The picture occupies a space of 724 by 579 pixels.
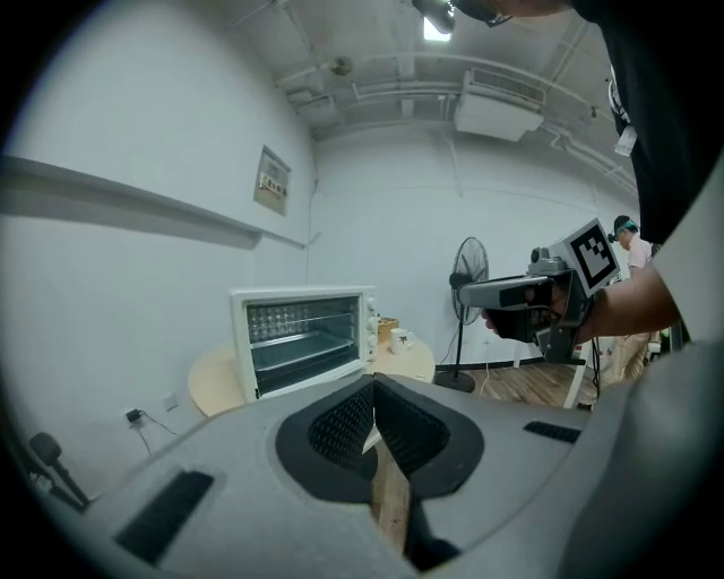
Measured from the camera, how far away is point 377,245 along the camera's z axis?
6.174ft

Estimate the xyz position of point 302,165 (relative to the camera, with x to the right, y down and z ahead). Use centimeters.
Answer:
(-75.8, -147.8, 170.2)

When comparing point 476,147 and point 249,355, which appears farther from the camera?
point 476,147

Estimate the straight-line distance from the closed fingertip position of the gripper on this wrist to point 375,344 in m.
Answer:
0.471

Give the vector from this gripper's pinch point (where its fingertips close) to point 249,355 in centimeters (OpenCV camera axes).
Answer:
(-25.0, 8.2, 19.1)

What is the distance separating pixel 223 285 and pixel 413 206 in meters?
1.971

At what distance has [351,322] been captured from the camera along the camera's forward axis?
0.559 meters

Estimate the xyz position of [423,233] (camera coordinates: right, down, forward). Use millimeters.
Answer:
(628, -625, 1788)

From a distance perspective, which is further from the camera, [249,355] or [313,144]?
[313,144]

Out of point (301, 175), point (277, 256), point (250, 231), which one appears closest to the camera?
point (250, 231)

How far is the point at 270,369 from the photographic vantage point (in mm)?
352

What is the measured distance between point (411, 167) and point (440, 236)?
0.919 metres

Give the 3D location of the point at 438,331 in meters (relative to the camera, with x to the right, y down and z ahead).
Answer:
(0.807, 0.473, 1.821)

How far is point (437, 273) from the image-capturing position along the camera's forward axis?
1.786 metres

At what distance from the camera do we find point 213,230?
924 millimetres

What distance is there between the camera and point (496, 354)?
1715 millimetres

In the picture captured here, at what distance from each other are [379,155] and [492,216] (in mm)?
1545

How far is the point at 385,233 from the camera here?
6.105ft

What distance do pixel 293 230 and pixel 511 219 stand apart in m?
2.484

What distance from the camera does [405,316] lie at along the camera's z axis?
6.136ft

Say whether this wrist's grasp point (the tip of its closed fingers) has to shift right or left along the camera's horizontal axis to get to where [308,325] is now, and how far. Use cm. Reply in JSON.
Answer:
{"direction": "left", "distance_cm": 24.4}

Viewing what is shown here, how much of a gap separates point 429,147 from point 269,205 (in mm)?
1959

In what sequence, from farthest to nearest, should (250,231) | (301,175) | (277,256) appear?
(301,175) > (277,256) > (250,231)

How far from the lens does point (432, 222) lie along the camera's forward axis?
1.763 m

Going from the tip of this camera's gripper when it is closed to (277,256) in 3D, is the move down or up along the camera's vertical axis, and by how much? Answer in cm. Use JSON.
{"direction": "up", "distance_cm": 38.1}

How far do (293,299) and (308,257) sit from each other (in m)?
1.770

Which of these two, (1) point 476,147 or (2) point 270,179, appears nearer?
(2) point 270,179
